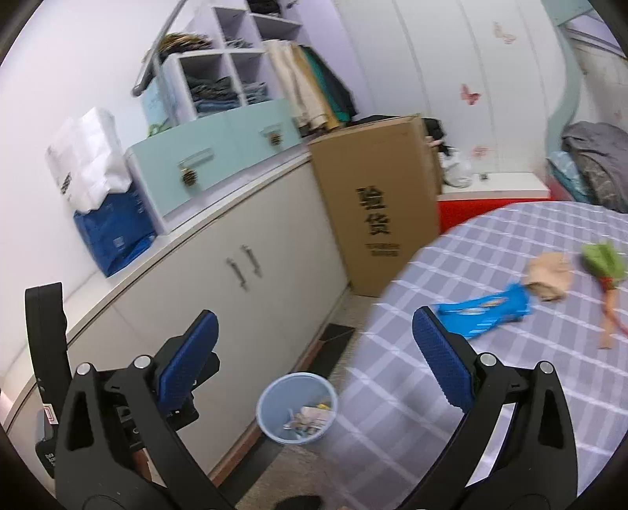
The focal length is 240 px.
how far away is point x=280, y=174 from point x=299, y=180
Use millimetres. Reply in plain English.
Around 110 millimeters, point to point.
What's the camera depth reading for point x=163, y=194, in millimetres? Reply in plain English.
It's 603 millimeters away.
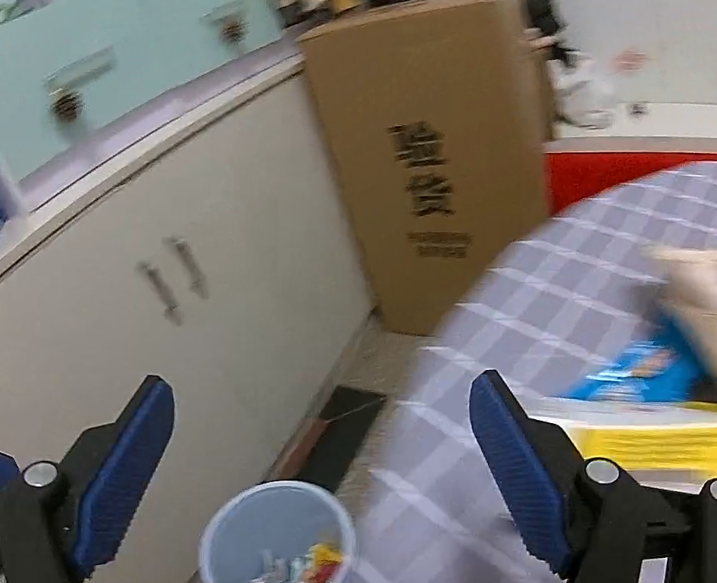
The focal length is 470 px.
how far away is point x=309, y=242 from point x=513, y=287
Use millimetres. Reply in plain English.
Around 780 millimeters, point to point.
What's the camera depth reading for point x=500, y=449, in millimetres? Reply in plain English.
It's 98 millimeters away.
